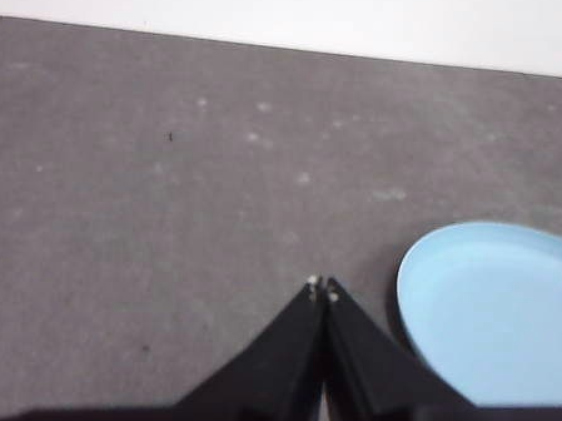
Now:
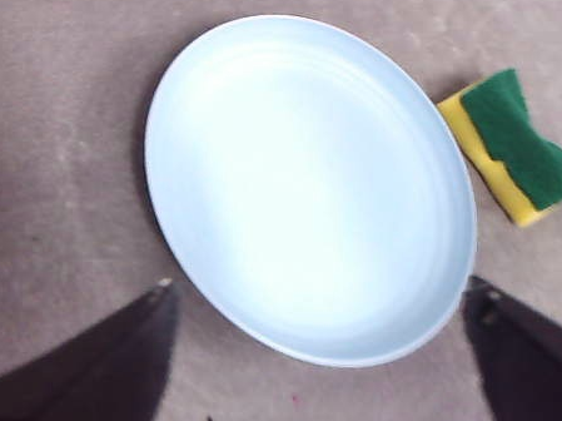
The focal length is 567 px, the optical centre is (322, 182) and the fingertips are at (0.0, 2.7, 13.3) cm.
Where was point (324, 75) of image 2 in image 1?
[539, 268]
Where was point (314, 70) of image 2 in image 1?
[529, 265]
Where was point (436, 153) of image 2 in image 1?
out of view
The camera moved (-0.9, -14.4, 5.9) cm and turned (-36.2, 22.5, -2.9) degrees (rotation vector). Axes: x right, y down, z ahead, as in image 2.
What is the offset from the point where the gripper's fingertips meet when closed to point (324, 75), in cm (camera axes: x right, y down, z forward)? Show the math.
In image 1: (539, 268)
Lens distortion: small
Corrected for the turn = (539, 268) rotated by (36.2, -22.5, 2.9) degrees = (314, -106)
Disparity in y = -106 - 75 = -181 px
Pixels from centre = -106 - 182 = -288 px
Depth = (focal length * move down - pixels from centre * move ahead) / disparity = (567 * (-14.4) - (-288) * 5.9) / (-181) = (-8164.8 - (-1699.2)) / (-181) = -6465.6 / (-181) = 35.7 cm
Right of the camera = (x - centre x) * depth / focal length = (324 - 322) * 35.7 / 567 = 0.1 cm
Down from the camera = (y - centre y) * depth / focal length = (75 - 182) * 35.7 / 567 = -6.7 cm
From the fingertips = (right, down, depth) - fingertips = (0.1, -6.7, 35.7) - (0.0, 2.7, 13.3) = (0.1, -9.4, 22.4) cm
Would the fingertips close on that exact spot? no
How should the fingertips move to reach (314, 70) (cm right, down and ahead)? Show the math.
In image 1: (529, 265)
Lens distortion: small
Corrected for the turn = (529, 265) rotated by (36.2, -22.5, 2.9) degrees = (305, -110)
Disparity in y = -110 - 70 = -180 px
Pixels from centre = -110 - 182 = -292 px
Depth = (focal length * move down - pixels from centre * move ahead) / disparity = (567 * (-14.4) - (-292) * 5.9) / (-180) = (-8164.8 - (-1722.8)) / (-180) = -6442 / (-180) = 35.8 cm
Right of the camera = (x - centre x) * depth / focal length = (314 - 322) * 35.8 / 567 = -0.5 cm
Down from the camera = (y - centre y) * depth / focal length = (70 - 182) * 35.8 / 567 = -7.1 cm
From the fingertips = (right, down, depth) - fingertips = (-0.5, -7.1, 35.8) - (0.0, 2.7, 13.3) = (-0.5, -9.8, 22.5) cm
Would the fingertips close on that exact spot? no
